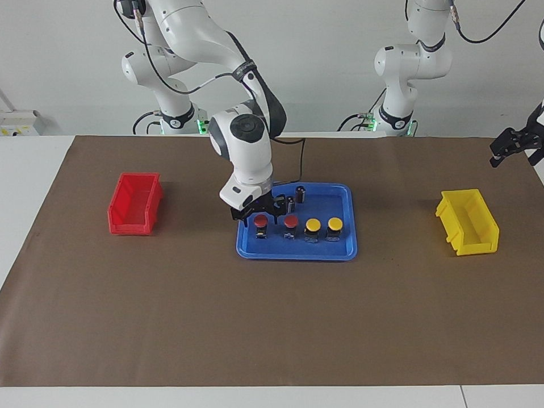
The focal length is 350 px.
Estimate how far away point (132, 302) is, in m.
0.889
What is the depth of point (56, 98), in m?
1.808
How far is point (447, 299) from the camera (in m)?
0.904
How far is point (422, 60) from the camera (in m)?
1.107
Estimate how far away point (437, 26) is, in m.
1.012
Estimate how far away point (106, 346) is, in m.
0.827
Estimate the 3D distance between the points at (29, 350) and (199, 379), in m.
0.410
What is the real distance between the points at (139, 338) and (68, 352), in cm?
16.2
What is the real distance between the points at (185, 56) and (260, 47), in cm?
95.6
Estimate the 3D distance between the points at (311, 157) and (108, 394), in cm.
86.3
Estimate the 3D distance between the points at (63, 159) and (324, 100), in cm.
127.1
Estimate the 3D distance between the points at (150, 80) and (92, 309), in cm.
69.1
